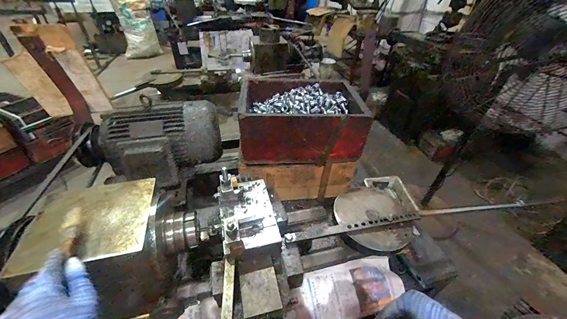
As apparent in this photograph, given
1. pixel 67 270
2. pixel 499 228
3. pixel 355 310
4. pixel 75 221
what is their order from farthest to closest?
1. pixel 499 228
2. pixel 355 310
3. pixel 75 221
4. pixel 67 270

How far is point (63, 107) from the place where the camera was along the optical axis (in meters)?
0.800

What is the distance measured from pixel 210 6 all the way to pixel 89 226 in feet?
8.750

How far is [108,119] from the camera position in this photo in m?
0.632

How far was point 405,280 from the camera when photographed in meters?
0.620

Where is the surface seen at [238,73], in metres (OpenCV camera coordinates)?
(-0.251, -0.477, 1.363)

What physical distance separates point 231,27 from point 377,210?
101.45 inches

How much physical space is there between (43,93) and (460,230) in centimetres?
218.8

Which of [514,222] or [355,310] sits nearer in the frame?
[355,310]

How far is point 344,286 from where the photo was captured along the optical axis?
22.71 inches

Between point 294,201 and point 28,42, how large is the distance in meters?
0.840

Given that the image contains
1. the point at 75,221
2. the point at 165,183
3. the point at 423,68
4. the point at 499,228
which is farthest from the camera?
the point at 423,68

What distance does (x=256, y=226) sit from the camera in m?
0.495

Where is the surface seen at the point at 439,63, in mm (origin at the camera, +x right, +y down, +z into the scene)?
(1402, -859, 2193)

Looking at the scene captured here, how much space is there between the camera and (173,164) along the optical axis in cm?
64.9

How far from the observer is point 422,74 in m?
2.388

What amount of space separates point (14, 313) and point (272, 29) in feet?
4.404

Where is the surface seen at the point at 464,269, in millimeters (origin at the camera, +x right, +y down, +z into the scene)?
(1142, 696, 1544)

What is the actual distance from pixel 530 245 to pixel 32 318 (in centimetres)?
225.6

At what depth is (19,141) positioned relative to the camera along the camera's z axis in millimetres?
1542

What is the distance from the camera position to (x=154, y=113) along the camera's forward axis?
0.662 metres

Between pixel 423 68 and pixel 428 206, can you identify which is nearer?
pixel 428 206

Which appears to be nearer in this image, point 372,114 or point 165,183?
point 165,183
